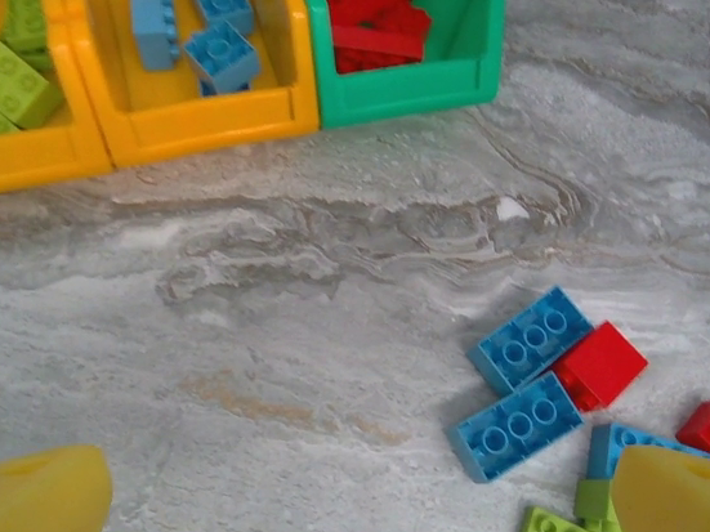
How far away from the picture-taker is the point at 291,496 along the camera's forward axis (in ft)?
0.823

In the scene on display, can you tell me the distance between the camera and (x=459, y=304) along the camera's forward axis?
0.304 m

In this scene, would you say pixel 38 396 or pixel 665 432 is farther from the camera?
pixel 665 432

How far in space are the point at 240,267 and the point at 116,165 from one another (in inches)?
3.48

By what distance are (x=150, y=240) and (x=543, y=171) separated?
0.262 m

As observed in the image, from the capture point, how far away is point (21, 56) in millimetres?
317

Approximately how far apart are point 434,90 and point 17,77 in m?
0.251

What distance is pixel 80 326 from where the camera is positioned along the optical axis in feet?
0.895

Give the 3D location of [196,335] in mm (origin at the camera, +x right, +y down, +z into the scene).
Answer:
(-88, 39, 279)

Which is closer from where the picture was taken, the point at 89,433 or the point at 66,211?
the point at 89,433

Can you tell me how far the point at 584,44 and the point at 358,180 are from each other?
23.1 cm

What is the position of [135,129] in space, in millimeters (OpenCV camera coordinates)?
(-120, -75, 277)

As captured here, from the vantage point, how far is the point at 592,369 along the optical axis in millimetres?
264

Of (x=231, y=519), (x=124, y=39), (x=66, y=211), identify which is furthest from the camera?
(x=124, y=39)

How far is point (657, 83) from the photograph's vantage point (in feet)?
1.313

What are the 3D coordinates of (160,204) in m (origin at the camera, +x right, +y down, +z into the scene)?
(-0.119, -0.038, 0.308)

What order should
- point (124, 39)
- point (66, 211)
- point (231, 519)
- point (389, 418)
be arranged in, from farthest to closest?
point (124, 39) > point (66, 211) > point (389, 418) > point (231, 519)

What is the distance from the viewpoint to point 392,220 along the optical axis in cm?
32.2

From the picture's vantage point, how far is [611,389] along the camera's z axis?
0.261 meters

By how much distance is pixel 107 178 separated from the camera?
1.020ft

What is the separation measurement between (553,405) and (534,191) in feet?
0.487

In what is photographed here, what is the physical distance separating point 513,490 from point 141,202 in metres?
0.270

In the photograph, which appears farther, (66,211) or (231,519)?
(66,211)
